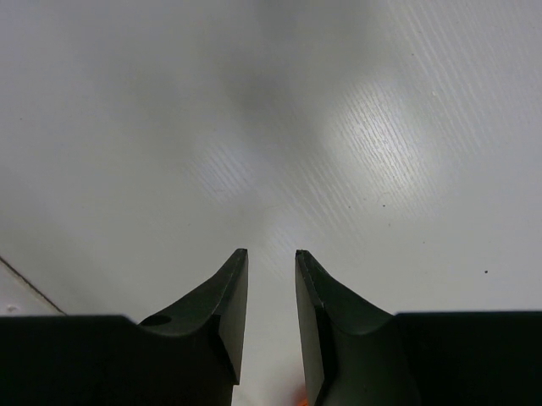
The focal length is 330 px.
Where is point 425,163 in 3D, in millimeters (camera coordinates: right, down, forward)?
(108, -32, 241)

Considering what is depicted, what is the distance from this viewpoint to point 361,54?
0.215 m

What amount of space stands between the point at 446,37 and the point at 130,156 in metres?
0.240

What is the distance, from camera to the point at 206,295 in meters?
0.091

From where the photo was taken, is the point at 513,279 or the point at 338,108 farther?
the point at 513,279

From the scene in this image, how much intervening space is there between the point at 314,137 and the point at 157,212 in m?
0.149

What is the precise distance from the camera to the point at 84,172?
0.910 ft

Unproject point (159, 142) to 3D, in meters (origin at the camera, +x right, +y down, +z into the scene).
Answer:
(-0.091, -0.050, 0.258)

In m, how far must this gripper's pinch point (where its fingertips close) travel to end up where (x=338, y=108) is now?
0.130

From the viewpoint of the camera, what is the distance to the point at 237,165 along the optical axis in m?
0.259

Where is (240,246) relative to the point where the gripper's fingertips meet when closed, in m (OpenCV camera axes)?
(-0.029, 0.013, 0.143)

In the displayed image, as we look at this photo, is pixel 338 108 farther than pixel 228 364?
Yes

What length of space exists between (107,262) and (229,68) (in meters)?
0.217

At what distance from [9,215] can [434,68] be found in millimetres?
375

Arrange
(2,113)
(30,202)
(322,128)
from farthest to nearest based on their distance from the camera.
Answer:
(30,202) > (2,113) > (322,128)

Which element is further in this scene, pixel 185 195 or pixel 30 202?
pixel 30 202

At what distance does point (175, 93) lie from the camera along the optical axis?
0.786 ft

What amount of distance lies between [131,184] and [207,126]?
0.282 feet

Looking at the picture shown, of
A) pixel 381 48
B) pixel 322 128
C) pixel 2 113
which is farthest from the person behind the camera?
pixel 2 113

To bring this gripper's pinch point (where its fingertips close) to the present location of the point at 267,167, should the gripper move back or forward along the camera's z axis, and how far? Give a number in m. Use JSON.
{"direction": "forward", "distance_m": 0.108}

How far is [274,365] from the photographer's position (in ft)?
1.167

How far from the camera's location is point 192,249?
0.981ft

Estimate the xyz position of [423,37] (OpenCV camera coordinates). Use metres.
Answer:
(0.092, -0.106, 0.206)

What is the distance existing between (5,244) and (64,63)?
0.198m

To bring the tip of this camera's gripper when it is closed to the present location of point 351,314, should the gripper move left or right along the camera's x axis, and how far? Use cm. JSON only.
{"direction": "right", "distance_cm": 2.0}

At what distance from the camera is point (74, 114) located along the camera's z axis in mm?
256

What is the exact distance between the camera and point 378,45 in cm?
21.1
